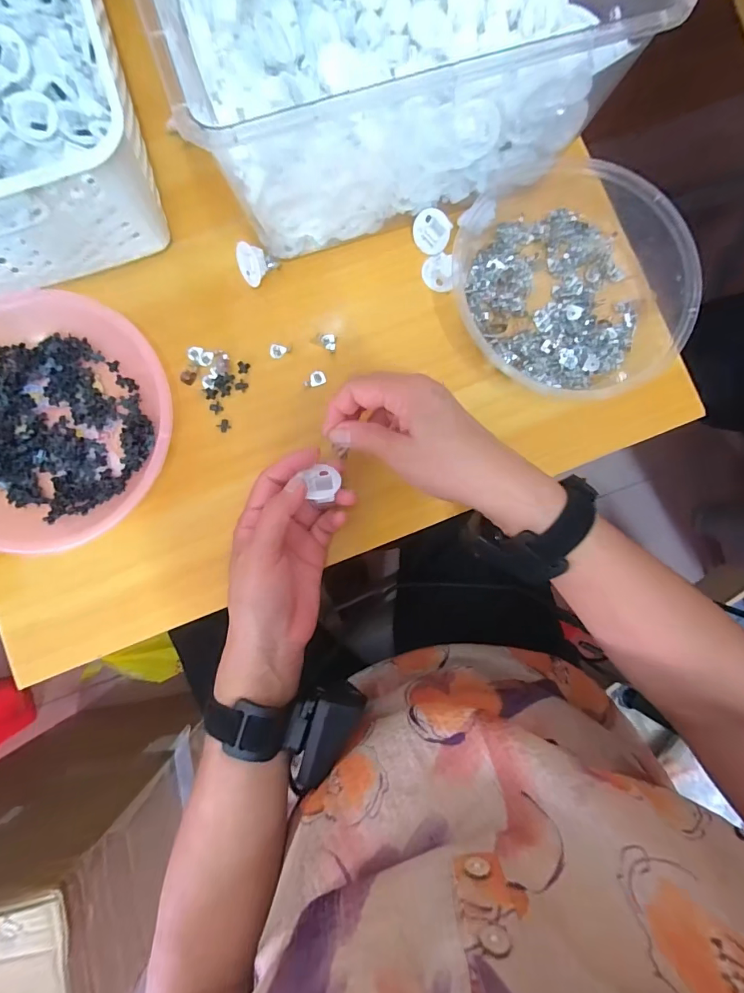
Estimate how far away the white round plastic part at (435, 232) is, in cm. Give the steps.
Edge pixels: (431, 207), (431, 256)
Physical size ≈ 4.1 cm
Apparent size = 256 - 207 = 49 px
Focal length ≈ 450 px
Depth = focal length × physical size / apparent size = 450 × 4.1 / 49 = 37.7 cm
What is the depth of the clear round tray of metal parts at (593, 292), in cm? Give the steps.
Edge pixels: (453, 277), (701, 277)
Physical size ≈ 19.9 cm
Apparent size = 701 - 453 = 248 px
Depth = focal length × physical size / apparent size = 450 × 19.9 / 248 = 36.1 cm
